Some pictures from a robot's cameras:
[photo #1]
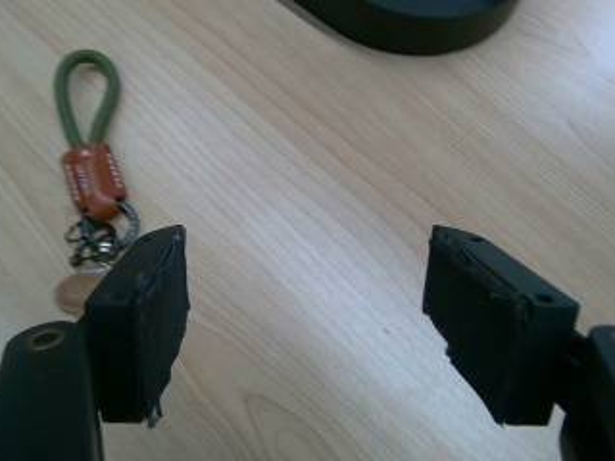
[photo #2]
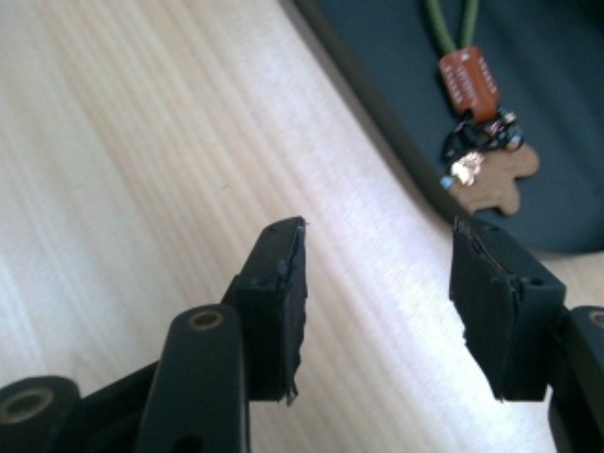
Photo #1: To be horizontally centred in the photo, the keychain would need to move right.
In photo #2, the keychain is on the right.
